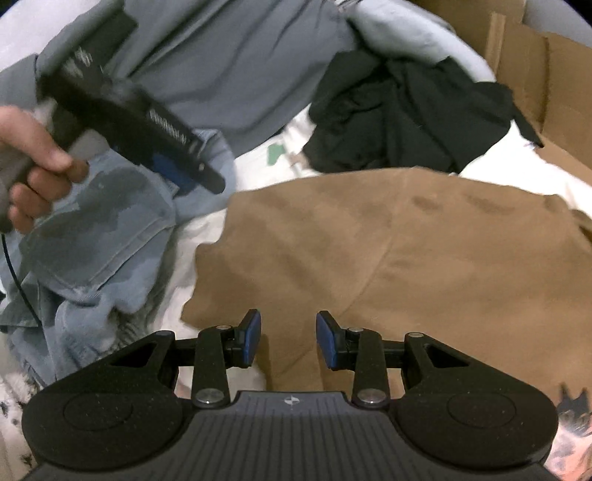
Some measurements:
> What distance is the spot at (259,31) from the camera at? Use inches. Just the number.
12.0
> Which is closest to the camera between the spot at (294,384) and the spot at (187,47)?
spot at (294,384)
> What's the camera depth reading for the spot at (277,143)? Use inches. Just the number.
15.2
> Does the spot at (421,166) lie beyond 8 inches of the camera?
Yep
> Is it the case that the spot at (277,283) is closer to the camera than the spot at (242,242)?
Yep
